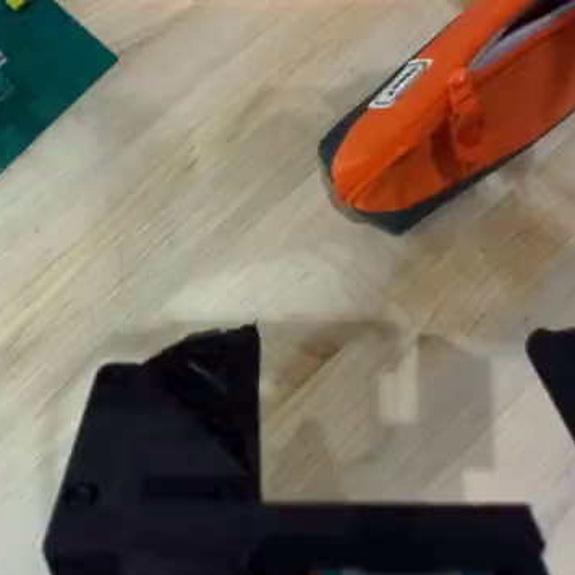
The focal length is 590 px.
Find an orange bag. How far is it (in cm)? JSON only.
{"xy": [522, 57], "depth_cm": 27.7}
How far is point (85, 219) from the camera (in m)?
0.364
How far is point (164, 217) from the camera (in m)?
0.364
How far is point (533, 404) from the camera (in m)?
0.349
